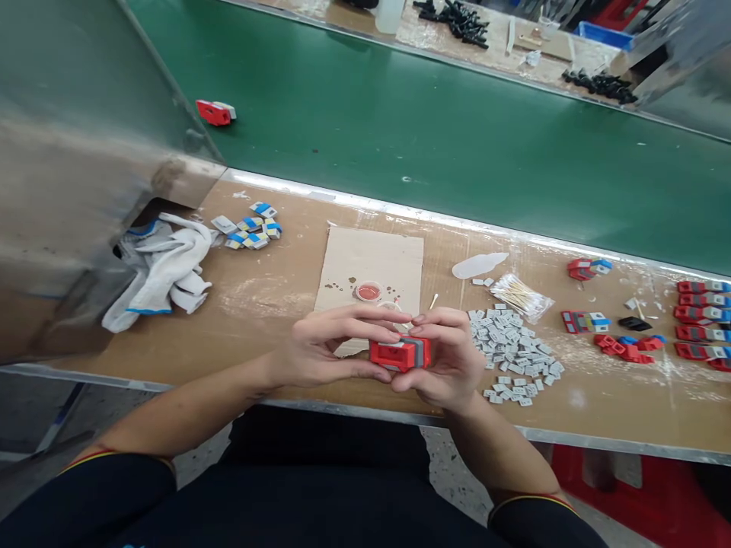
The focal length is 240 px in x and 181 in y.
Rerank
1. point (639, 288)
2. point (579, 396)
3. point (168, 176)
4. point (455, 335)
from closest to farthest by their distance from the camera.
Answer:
point (455, 335)
point (168, 176)
point (579, 396)
point (639, 288)

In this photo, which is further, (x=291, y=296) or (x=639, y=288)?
(x=639, y=288)

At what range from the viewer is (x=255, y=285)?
0.339 metres

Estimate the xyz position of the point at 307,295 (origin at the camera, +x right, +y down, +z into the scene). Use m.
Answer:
(-0.084, 0.041, 0.346)

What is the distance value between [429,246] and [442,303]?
0.416ft

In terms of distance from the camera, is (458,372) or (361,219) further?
(361,219)

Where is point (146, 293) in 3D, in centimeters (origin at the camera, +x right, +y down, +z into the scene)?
(-23.5, 2.8, 25.5)

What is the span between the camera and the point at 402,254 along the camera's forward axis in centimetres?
38.3

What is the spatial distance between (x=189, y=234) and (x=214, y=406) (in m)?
0.265

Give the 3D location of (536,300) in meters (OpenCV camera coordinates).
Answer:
(0.273, 0.056, 0.382)

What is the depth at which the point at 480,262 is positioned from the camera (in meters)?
0.341

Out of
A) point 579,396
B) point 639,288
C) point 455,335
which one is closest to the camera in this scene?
point 455,335

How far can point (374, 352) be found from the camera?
0.184 m

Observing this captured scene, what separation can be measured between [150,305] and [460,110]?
0.770m

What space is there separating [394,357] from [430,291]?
219 mm

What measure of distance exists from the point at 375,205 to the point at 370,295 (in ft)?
0.694

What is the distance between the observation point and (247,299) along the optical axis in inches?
13.09

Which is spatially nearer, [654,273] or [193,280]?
[193,280]

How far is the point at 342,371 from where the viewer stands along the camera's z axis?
0.615 feet

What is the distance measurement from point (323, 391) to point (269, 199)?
38.7 cm

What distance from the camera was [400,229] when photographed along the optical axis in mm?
402

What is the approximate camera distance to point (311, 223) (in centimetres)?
38.3

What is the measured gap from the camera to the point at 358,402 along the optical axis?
1.030 ft
